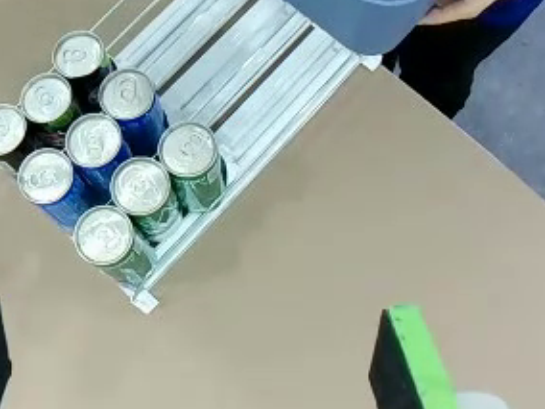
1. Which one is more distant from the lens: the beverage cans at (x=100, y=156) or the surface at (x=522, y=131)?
surface at (x=522, y=131)
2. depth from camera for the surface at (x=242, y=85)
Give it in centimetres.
75.8
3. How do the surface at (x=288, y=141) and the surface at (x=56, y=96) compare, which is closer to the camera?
surface at (x=56, y=96)
